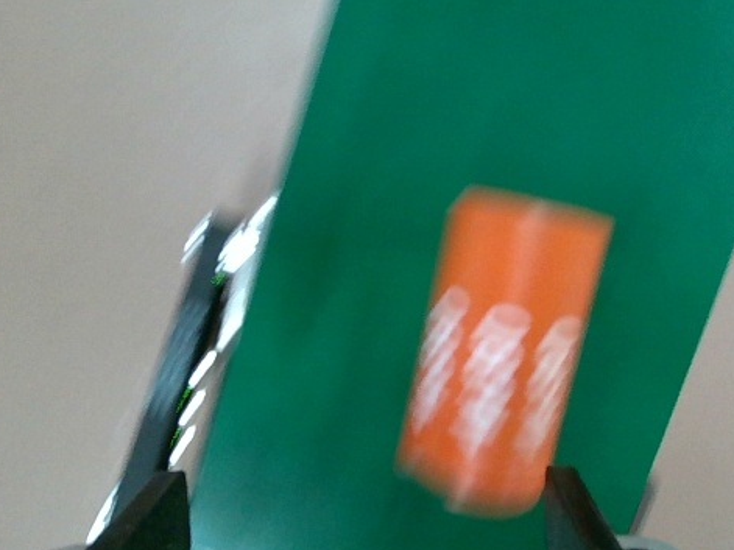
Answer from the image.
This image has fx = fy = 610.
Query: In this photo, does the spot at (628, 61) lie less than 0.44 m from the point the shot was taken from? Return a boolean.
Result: true
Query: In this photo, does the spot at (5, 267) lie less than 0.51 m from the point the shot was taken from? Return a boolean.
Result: true
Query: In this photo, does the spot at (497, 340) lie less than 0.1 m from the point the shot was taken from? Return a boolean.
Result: false
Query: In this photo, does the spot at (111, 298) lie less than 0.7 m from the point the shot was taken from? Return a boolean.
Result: true
